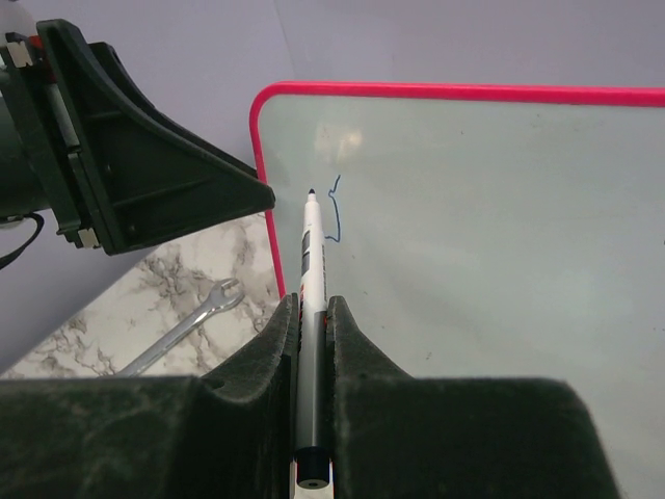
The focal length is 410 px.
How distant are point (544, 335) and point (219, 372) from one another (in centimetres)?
18.7

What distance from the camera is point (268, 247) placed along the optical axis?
0.552 m

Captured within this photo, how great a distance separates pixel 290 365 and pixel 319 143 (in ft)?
0.488

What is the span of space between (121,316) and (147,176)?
0.402m

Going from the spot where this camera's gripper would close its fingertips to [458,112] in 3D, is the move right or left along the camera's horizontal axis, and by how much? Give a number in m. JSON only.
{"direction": "right", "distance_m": 0.059}

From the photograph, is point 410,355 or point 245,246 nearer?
point 410,355

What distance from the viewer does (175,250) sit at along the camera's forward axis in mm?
589

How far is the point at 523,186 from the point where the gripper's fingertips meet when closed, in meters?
0.106

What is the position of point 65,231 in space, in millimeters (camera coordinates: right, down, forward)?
(-125, -10, 187)

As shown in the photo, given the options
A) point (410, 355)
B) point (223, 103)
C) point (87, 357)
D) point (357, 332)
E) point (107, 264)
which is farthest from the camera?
point (223, 103)

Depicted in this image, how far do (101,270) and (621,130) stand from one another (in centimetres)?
63.4

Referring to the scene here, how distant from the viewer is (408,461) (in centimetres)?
3.1

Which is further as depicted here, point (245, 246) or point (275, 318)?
point (245, 246)

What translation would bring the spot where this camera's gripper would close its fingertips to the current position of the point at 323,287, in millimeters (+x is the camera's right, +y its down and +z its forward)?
(1, -7, 2)

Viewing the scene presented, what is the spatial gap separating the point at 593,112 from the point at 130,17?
54.1cm

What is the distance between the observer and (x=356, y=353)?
3.76 inches

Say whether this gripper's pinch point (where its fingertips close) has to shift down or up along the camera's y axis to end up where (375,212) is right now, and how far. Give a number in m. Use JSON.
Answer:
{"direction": "up", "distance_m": 0.041}

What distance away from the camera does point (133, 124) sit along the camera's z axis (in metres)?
0.185

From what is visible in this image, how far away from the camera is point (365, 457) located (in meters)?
0.033

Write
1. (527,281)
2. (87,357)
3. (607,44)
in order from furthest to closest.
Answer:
(87,357) → (607,44) → (527,281)

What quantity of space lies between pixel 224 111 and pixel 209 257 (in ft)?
0.794

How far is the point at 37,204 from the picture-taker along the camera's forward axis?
0.637 ft

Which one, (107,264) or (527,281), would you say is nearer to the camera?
(527,281)

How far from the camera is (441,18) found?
18.49 inches

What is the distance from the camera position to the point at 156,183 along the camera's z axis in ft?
0.650

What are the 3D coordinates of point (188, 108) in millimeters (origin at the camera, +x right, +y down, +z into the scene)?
(-216, -211, 594)

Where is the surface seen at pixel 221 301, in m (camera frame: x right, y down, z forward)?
(-0.141, 0.061, 0.502)
